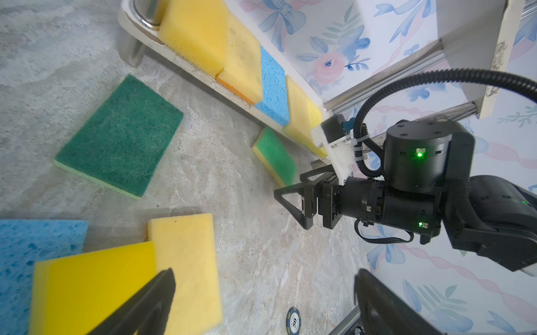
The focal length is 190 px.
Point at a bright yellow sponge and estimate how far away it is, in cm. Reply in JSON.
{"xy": [193, 31], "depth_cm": 20.0}
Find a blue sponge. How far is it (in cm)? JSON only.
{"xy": [273, 106], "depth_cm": 30.7}
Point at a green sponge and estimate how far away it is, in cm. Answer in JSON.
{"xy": [114, 151], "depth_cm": 18.3}
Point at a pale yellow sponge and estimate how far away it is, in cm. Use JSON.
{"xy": [181, 236], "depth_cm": 20.8}
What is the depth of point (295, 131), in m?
0.347
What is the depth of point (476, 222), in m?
0.186
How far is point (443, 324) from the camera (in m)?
0.573
